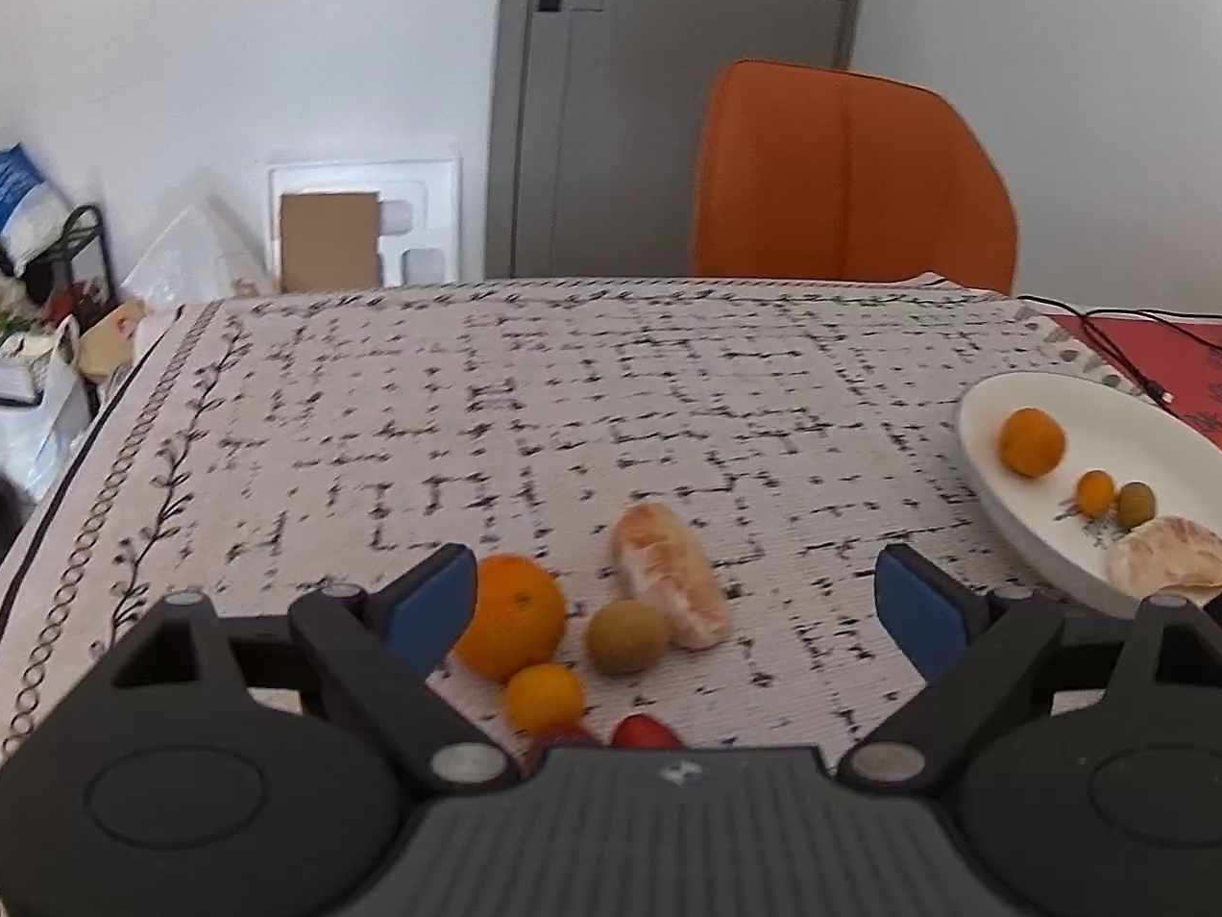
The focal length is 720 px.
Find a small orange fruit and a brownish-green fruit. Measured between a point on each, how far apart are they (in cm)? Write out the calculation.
Small orange fruit: at (544, 697), depth ~ 19.8 cm
Brownish-green fruit: at (627, 634), depth ~ 22.7 cm
Offset in the image plane ~ 2.6 cm
Depth offset = 22.7 - 19.8 = 2.9 cm
Straight-line distance = sqrt(offset in the image plane**2 + depth offset**2) = sqrt(2.6**2 + 2.9**2) = 3.9 cm
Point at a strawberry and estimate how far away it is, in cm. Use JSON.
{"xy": [647, 731], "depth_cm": 19.2}
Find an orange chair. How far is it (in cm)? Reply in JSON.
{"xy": [851, 185], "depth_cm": 85.7}
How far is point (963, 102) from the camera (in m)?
1.321
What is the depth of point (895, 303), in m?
0.557
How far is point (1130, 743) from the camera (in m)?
0.055
